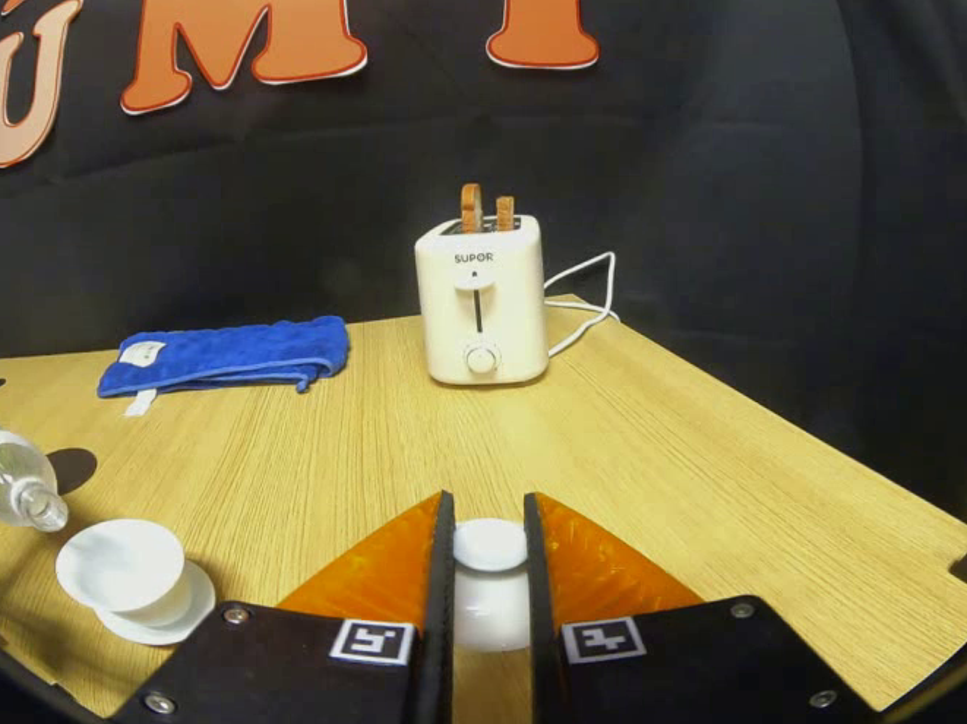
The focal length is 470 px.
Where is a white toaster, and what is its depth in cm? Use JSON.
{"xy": [482, 268], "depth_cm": 42.5}
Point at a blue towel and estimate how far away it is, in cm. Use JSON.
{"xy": [286, 351], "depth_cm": 52.4}
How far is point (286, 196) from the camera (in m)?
0.59
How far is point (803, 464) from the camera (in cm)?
25.3
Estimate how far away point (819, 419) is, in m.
0.58
